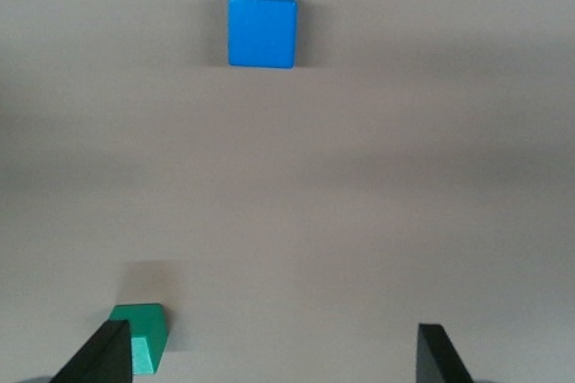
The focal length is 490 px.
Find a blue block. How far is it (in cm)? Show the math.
Position in the image: (262, 20)
Endpoints: (228, 30), (296, 30)
Size in pixels = 296 - 228 = 68 px
Real size ~ 5.0 cm
Depth = focal length * real size / size in pixels = 490 * 5.0 / 68 = 36.0 cm
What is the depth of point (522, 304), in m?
0.522
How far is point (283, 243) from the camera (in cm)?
48.4
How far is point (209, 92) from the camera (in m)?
0.423
